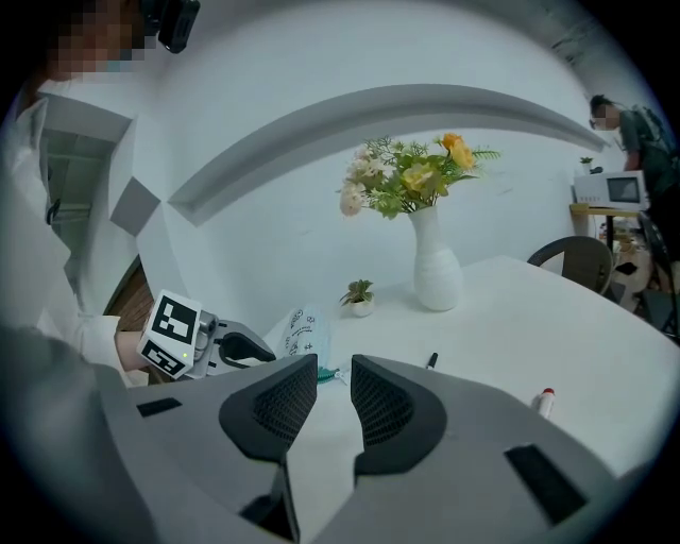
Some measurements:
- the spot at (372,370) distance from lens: 82 mm.
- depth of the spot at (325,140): 570 mm.
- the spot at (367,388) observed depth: 85 mm.
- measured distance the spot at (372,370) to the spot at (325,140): 805 mm.
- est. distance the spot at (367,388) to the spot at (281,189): 754 mm.
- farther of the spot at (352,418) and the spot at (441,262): The spot at (441,262).
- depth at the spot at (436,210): 252 mm.
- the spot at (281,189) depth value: 631 mm.
